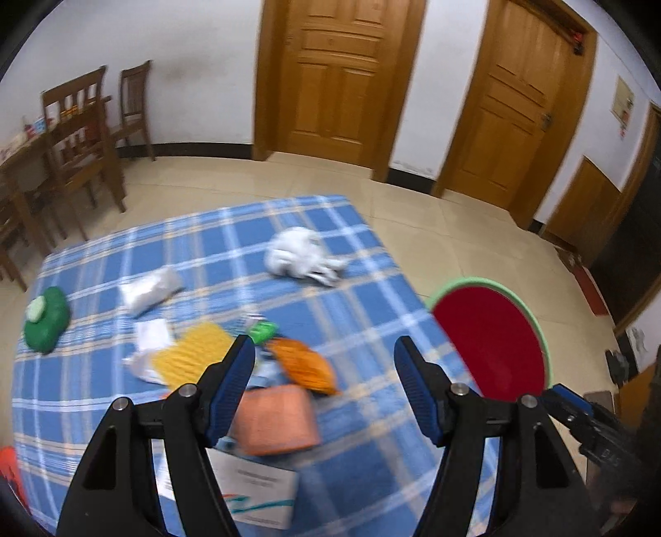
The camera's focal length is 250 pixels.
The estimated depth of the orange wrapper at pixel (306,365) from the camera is 18.8 centimeters.
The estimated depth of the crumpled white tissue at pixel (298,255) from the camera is 25.7 centimeters.
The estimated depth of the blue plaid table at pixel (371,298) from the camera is 27.3 centimeters.
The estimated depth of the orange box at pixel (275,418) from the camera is 14.1 centimeters.
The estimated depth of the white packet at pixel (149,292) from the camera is 21.5 centimeters.
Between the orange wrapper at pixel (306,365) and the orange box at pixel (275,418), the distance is 5.4 centimeters.
